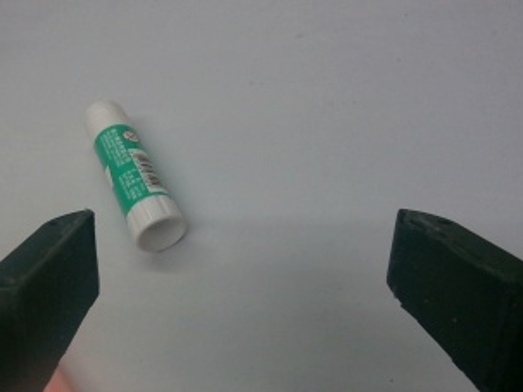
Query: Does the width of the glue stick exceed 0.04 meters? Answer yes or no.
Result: no
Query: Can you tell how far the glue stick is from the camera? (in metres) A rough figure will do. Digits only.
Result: 0.18
